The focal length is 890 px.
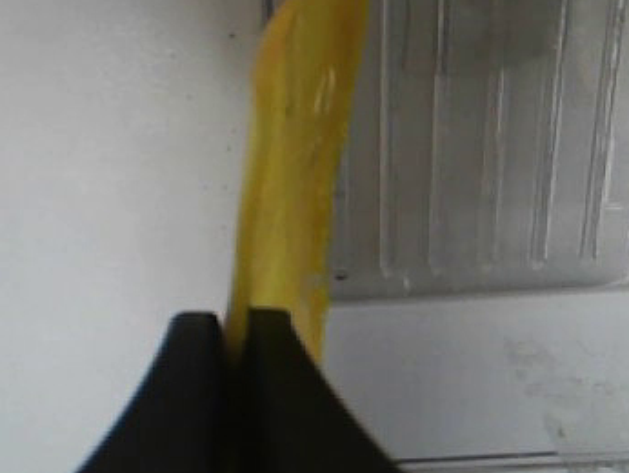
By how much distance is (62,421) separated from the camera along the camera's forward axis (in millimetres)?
221

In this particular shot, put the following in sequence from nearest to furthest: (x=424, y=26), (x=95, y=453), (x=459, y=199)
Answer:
(x=95, y=453) < (x=424, y=26) < (x=459, y=199)

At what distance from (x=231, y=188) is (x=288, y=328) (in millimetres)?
86

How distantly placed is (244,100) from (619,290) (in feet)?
0.320

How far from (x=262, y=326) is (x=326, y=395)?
0.74 inches

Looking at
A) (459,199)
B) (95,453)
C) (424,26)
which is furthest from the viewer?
(459,199)

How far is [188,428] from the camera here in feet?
0.293

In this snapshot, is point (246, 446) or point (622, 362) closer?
point (246, 446)

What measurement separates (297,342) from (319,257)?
0.301 ft

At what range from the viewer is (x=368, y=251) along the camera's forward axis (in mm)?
206

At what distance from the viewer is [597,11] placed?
0.183 metres

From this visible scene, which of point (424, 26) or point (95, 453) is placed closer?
point (95, 453)

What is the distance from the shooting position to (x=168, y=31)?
176 mm

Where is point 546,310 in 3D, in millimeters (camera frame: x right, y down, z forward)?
(53, 16, 218)

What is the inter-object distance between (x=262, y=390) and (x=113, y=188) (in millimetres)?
106

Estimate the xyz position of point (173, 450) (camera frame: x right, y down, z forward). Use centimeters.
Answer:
(-1.3, 2.0, 8.5)

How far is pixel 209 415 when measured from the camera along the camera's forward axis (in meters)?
0.093

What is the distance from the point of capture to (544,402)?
0.187 m

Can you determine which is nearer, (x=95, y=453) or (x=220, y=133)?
(x=95, y=453)

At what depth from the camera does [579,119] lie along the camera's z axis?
0.194 metres

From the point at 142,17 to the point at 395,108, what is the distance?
2.20 inches

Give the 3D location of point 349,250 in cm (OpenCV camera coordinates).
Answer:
(0.8, 0.3, 20.5)

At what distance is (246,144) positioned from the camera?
7.48 inches
